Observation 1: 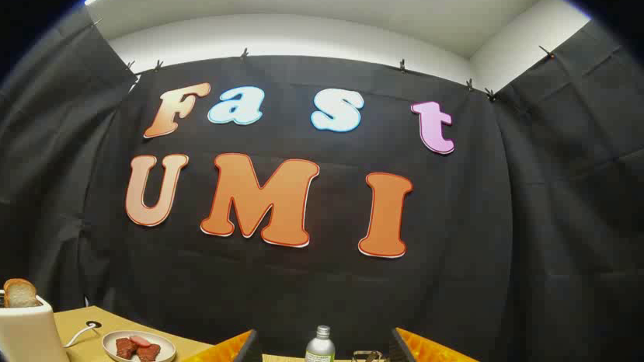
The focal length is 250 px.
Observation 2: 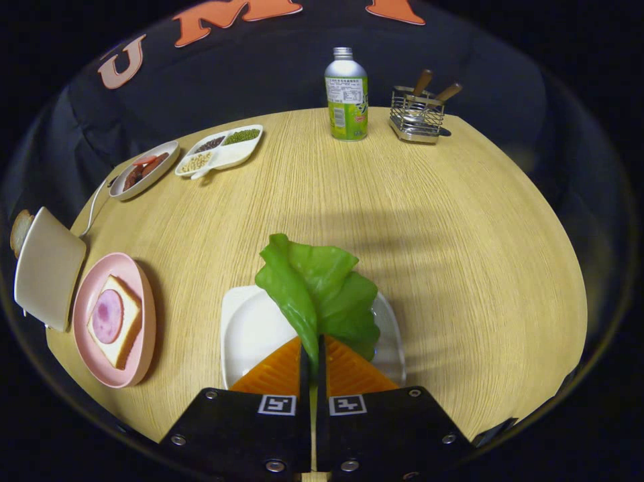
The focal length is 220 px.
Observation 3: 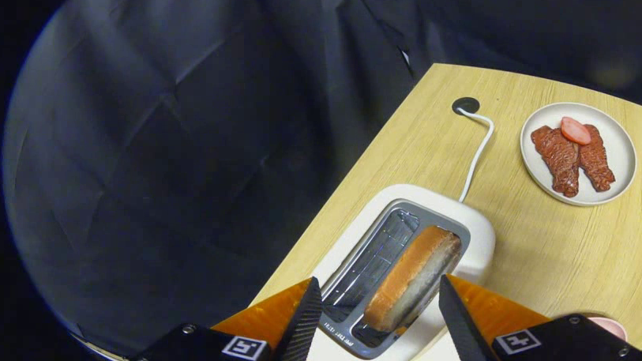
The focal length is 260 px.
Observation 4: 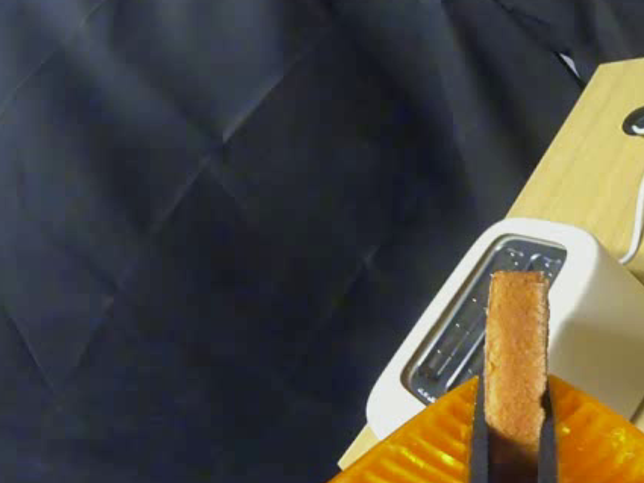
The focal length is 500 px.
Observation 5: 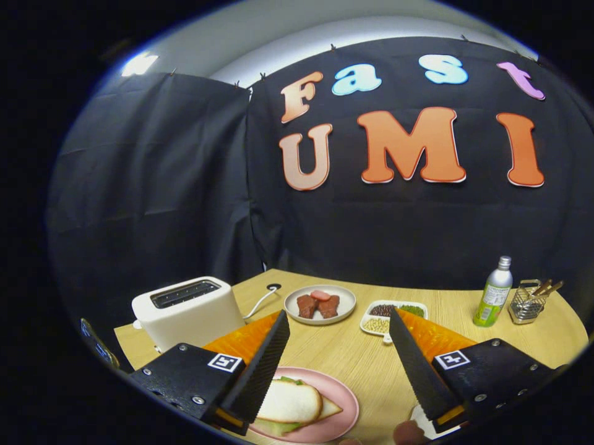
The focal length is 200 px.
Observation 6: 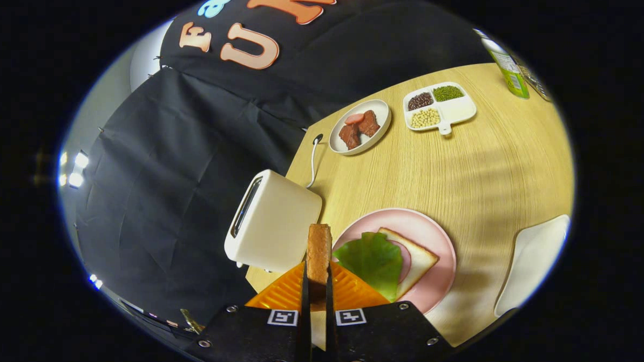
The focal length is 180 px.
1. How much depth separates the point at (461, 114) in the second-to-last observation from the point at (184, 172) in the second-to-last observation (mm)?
489 mm
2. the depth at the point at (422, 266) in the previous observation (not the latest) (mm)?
595 mm
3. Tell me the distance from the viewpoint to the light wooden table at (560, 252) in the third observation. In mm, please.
213 mm
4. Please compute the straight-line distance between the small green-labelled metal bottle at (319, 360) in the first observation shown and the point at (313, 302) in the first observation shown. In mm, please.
320 mm
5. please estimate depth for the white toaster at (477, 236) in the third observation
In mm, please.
160 mm
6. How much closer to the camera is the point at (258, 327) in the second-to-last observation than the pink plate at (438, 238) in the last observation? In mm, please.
49 mm
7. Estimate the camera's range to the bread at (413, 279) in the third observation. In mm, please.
127 mm
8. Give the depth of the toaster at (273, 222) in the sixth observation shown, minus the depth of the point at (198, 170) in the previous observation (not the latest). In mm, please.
-642 mm
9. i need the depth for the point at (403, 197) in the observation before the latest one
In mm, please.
619 mm
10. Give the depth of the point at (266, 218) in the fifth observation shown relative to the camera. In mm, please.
1152 mm
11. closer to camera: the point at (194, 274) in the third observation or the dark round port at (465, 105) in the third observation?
the dark round port at (465, 105) in the third observation
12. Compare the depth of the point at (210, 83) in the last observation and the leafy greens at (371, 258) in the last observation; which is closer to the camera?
the leafy greens at (371, 258) in the last observation
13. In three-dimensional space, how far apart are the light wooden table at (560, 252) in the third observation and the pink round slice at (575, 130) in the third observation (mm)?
215 mm
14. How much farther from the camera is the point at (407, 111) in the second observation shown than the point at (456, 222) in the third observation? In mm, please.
97 mm
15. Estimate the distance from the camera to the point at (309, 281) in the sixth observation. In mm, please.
108 mm
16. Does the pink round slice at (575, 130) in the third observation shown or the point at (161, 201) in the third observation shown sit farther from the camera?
the point at (161, 201) in the third observation shown
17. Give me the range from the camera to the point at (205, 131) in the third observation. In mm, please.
642 mm
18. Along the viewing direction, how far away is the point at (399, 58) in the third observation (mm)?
770 mm
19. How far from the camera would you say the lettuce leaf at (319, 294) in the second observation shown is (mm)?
139 mm
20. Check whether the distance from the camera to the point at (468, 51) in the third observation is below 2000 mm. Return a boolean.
true
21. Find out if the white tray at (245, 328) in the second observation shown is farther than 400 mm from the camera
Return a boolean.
false
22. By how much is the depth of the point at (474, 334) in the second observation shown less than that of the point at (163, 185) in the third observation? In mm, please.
486 mm
